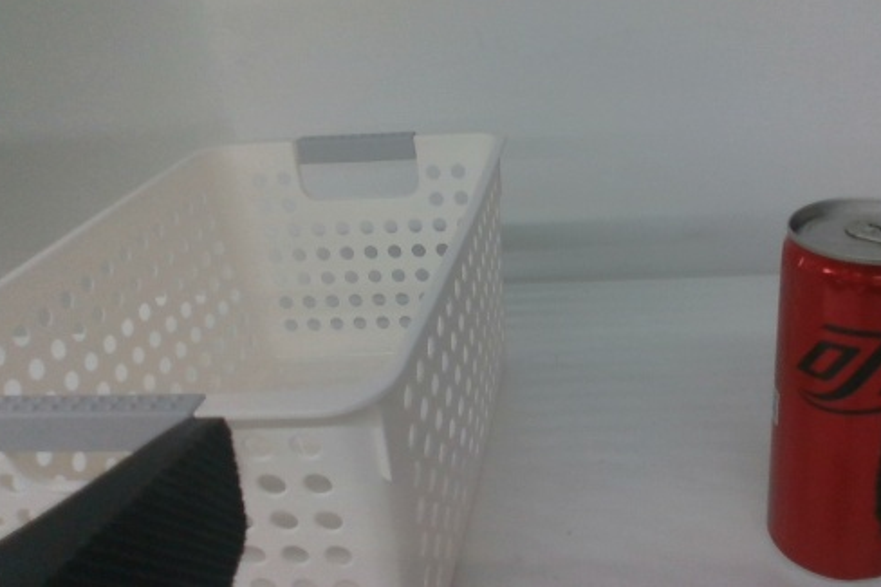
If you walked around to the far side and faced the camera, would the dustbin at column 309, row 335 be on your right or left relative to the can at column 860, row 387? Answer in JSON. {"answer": "right"}
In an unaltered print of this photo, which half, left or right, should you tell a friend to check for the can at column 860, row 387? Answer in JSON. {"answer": "right"}
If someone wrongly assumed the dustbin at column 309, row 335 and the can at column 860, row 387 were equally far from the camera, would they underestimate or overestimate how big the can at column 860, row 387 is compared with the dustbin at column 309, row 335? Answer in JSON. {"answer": "overestimate"}
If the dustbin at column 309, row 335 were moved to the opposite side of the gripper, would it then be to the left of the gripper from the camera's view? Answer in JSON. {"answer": "no"}
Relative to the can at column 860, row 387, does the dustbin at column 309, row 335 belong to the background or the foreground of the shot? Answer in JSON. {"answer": "the background"}
